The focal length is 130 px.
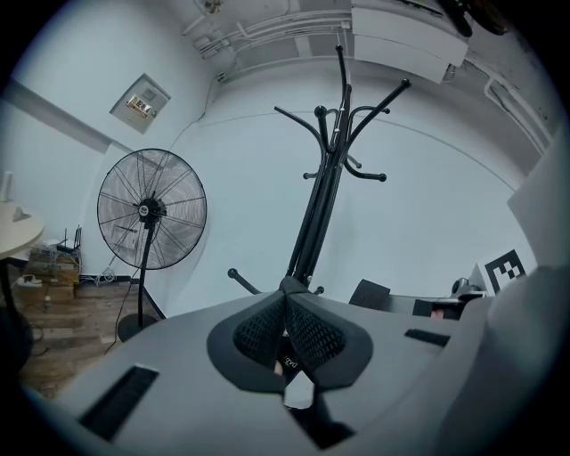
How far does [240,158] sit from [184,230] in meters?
0.723

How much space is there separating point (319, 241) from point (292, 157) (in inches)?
31.70

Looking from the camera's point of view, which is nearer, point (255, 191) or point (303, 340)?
point (303, 340)

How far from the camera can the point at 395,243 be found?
59.1 cm

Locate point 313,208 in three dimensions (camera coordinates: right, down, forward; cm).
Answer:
(6.0, -4.0, 28.5)

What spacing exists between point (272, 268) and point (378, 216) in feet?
2.131

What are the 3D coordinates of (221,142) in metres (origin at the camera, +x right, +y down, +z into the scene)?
(-0.650, -0.862, 1.168)

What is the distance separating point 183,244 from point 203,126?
1.638 meters

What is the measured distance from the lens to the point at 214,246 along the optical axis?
0.890m

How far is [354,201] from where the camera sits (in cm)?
70.2

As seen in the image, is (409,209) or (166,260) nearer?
(409,209)

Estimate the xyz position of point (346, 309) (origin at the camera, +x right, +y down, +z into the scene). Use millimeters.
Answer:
(38, 51, 72)

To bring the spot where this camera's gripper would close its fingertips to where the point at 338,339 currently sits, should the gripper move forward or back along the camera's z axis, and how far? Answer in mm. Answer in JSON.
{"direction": "back", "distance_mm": 56}

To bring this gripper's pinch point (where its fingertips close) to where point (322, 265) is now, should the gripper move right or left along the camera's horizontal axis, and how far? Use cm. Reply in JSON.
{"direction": "right", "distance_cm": 18.8}

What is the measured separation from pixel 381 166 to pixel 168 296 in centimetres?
201.8

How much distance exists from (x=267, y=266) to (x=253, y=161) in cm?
78.3

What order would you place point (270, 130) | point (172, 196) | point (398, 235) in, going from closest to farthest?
point (398, 235) < point (172, 196) < point (270, 130)

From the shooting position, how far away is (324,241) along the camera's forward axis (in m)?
0.696

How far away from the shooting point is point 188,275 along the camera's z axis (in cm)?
91.3

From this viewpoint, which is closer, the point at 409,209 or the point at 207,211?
the point at 409,209

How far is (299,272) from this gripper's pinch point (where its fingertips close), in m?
0.161

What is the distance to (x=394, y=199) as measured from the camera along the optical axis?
63.7cm

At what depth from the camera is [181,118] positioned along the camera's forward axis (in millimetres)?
1310

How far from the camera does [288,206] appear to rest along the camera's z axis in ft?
2.632

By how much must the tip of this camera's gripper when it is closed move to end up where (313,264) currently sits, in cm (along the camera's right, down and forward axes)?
(5.1, 2.5, 15.8)

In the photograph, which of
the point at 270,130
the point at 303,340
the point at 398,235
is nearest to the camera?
the point at 303,340

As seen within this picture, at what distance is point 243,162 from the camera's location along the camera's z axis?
3.272 ft
